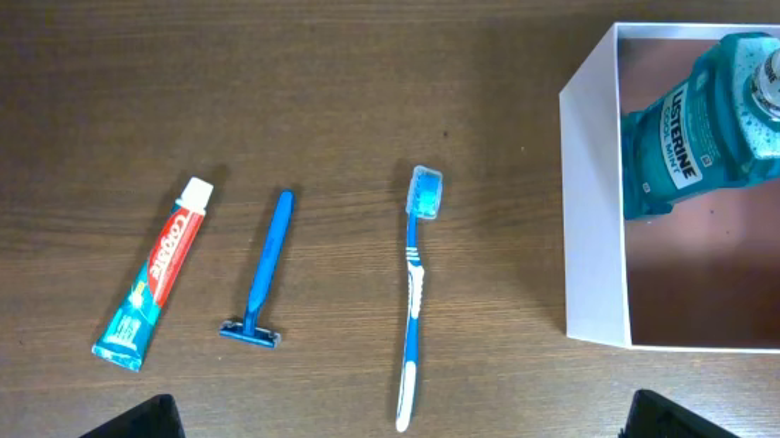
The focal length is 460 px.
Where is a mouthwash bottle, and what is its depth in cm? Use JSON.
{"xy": [710, 140], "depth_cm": 23.4}
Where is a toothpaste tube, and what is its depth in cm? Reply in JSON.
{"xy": [122, 345], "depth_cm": 31.9}
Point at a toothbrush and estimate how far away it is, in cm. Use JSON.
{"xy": [424, 197], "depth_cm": 33.3}
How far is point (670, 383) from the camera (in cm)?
33.5
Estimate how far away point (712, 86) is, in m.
0.230
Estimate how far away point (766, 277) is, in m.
0.344
